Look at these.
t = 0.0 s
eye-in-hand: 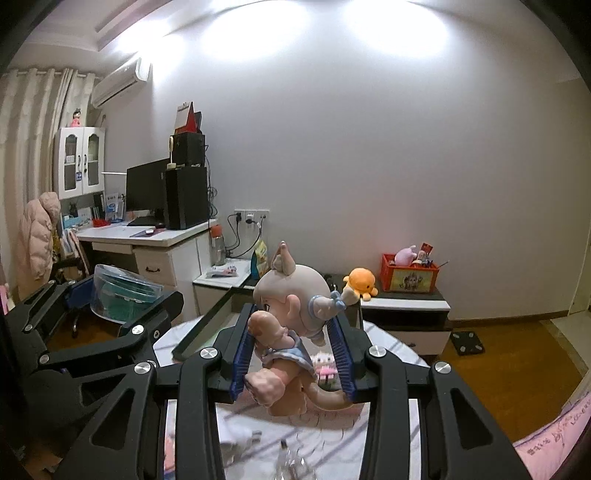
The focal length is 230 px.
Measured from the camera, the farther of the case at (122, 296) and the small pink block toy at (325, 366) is the small pink block toy.
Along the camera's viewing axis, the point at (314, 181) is 1.31 metres out.
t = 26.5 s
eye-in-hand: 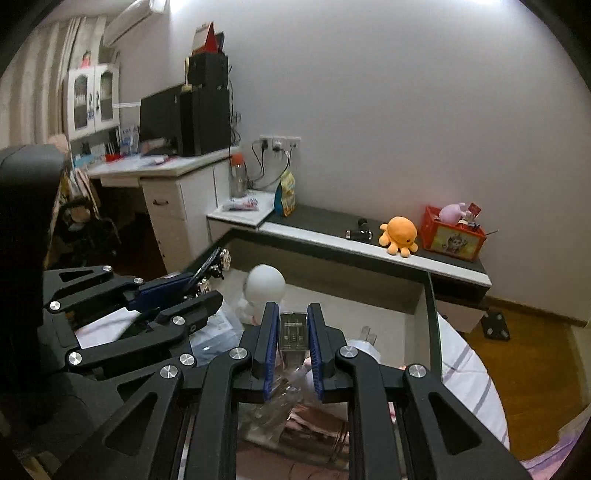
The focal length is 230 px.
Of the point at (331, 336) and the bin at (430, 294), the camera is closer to the point at (331, 336).
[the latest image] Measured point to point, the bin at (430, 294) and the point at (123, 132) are 2.42 metres apart.
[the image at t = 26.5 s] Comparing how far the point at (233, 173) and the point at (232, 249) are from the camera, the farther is the point at (233, 173).
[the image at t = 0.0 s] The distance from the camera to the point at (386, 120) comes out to 1.10 metres.
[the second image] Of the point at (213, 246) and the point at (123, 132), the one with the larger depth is the point at (123, 132).
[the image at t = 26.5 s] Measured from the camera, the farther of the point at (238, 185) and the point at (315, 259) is the point at (238, 185).
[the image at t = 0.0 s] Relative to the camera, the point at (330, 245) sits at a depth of 1.41 metres.
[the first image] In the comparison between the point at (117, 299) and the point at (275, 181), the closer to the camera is the point at (117, 299).
